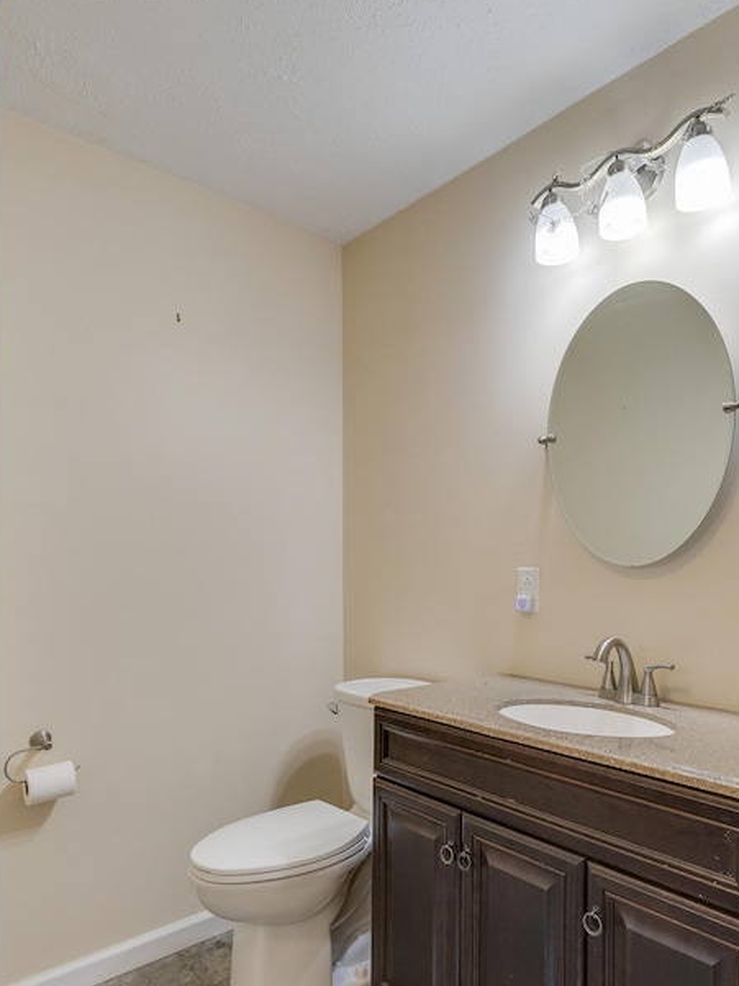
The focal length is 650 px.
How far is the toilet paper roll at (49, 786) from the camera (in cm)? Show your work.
Edge pixels: (22, 788), (77, 777)
Actual span ~ 15.0 cm
Span in the image = sqrt((77 - 22)**2 + (788 - 777)**2) = 56 px
Depth = focal length * actual span / span in the image = 650 * 15.0 / 56 = 174.1 cm
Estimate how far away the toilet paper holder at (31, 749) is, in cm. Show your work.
Edge pixels: (48, 730), (6, 781)
Actual span ~ 18.0 cm
Span in the image = sqrt((48 - 6)**2 + (781 - 730)**2) = 66 px
Depth = focal length * actual span / span in the image = 650 * 18.0 / 66 = 177.3 cm
